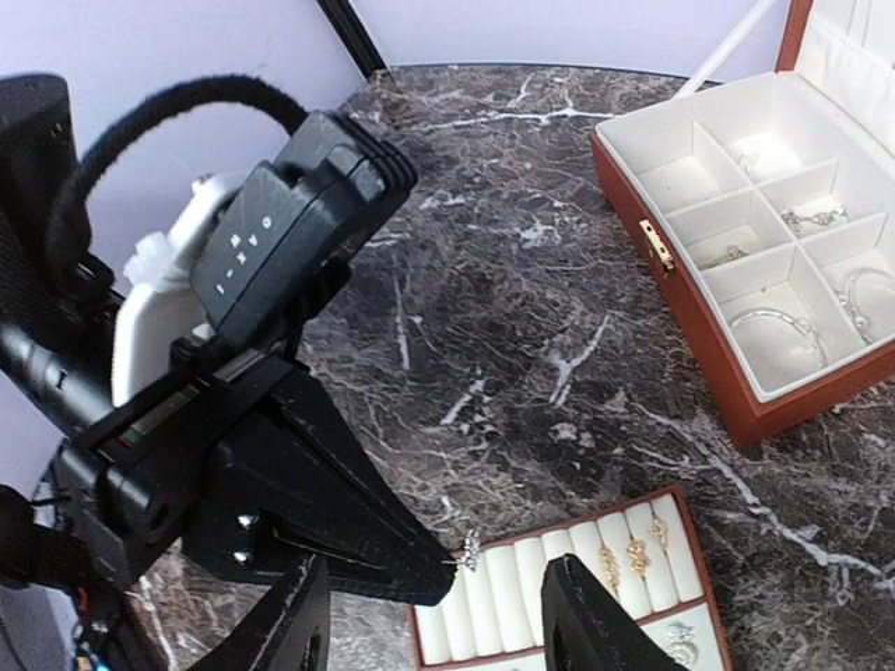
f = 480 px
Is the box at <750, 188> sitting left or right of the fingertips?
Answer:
Right!
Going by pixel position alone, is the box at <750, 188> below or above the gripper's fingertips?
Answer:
Above
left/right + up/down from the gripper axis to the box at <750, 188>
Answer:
Right 20.5 centimetres / up 6.5 centimetres
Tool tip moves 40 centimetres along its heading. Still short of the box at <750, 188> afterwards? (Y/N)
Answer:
N
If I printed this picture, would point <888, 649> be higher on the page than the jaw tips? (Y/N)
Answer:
N
